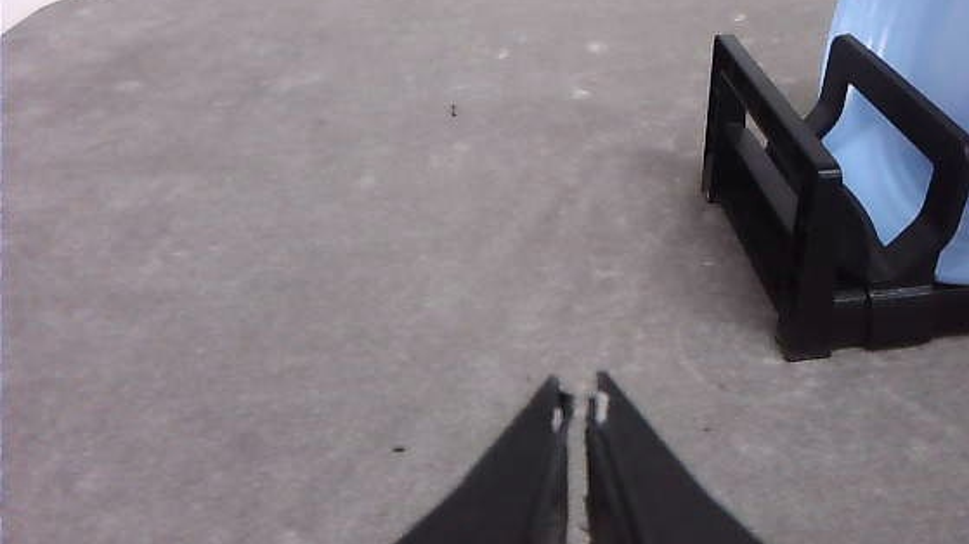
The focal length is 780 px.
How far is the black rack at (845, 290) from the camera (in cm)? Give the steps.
Actual span ≈ 10.6 cm
Edge pixels: (886, 64), (920, 341)
Span in pixels = √((920 - 886)² + (341 - 64)²) = 279 px
Depth = focal length × actual span / span in pixels = 780 × 10.6 / 279 = 29.6 cm
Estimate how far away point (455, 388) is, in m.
0.281
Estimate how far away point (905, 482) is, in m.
0.242
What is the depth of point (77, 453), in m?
0.263
